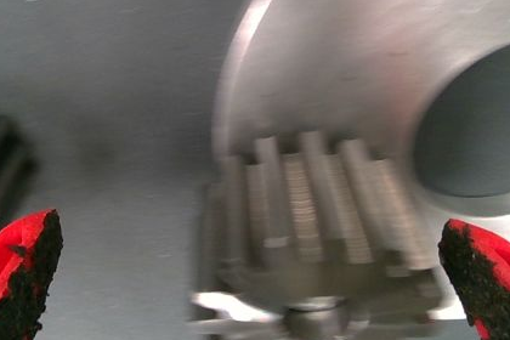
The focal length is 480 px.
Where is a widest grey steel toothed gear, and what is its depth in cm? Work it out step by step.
Pixel: (318, 282)
Edge pixels: (200, 243), (434, 273)
Span in the image = sqrt((434 - 200)**2 + (273 - 243)**2) = 236 px
Physical span ~ 4.3 cm
Distance = focal length * physical span / span in the image = 480 * 4.3 / 236 = 8.7 cm
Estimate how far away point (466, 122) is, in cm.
11.0
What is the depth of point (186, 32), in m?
0.100
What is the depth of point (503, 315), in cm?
7.6
